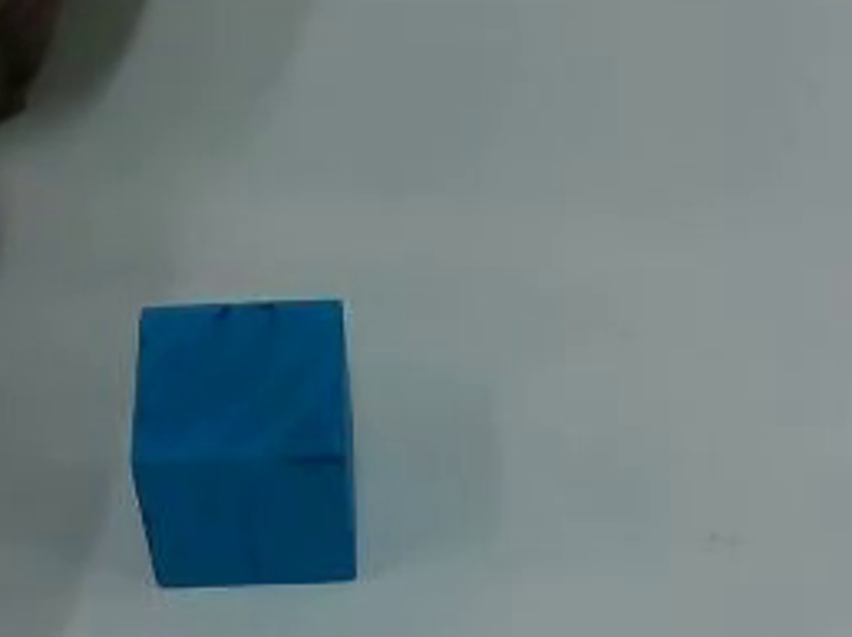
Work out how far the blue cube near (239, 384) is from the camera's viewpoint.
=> Approximately 18.2 inches
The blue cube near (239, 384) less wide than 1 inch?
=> No
